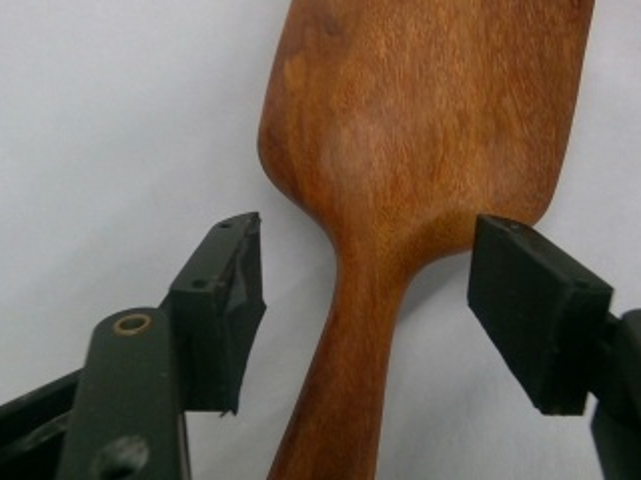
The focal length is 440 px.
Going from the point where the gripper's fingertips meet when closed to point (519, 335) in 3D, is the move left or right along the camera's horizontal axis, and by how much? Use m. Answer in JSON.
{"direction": "right", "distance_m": 0.027}

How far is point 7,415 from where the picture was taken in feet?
0.194

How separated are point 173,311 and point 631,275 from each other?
141 millimetres

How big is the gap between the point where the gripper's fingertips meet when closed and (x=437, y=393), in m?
0.055

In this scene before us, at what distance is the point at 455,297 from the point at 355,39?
84 millimetres

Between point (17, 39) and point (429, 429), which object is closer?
point (429, 429)

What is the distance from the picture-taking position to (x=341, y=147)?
0.320ft

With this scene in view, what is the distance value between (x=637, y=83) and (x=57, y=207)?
0.216 metres

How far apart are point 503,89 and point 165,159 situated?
116mm

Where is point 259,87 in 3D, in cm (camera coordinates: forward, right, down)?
(16.5, -2.3, -5.8)

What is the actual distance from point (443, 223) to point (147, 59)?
14.0cm

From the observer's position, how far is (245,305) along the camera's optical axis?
8.8 centimetres

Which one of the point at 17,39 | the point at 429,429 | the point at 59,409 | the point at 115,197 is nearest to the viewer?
the point at 59,409

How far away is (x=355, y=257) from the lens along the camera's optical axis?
0.330ft

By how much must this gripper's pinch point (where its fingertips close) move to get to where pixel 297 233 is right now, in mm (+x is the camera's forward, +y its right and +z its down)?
(37, -18, -4)

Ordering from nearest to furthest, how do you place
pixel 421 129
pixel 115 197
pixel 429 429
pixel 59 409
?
pixel 59 409
pixel 421 129
pixel 429 429
pixel 115 197

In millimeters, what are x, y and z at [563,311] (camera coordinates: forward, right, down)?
(69, 39, 11)

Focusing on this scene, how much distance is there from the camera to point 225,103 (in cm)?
16.4

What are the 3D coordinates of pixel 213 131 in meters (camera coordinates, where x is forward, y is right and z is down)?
(0.161, -0.040, -0.040)

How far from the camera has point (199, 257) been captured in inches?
3.22

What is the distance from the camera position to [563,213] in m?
0.145

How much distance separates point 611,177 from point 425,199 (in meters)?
0.095

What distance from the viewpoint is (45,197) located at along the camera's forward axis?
157 millimetres

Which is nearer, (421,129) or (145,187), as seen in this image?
(421,129)

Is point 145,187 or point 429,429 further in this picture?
point 145,187

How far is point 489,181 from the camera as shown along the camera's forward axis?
0.312 feet

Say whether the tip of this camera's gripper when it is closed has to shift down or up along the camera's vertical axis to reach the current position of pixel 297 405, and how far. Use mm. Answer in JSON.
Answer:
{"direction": "down", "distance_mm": 40}
